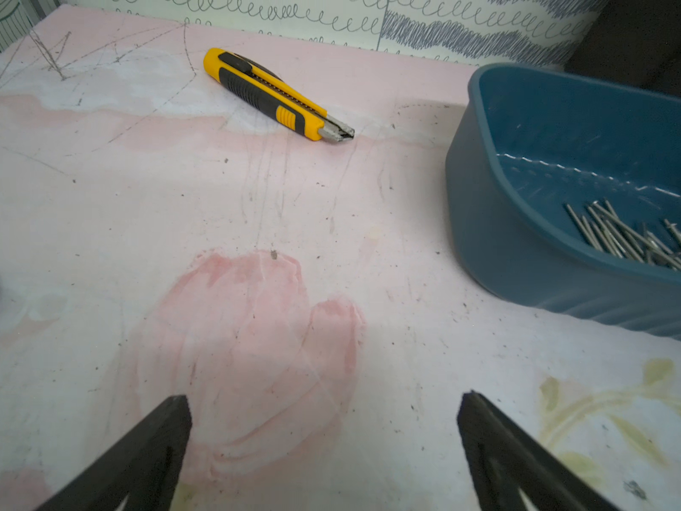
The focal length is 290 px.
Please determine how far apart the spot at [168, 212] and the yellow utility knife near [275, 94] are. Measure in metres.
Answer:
0.123 metres
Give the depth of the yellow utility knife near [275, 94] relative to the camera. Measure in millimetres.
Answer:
227 millimetres
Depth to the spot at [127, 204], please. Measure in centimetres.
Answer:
17.3 centimetres
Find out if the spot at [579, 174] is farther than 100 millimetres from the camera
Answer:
yes
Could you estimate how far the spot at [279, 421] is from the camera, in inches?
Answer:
5.1 inches
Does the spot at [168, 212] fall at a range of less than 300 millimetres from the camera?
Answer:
yes
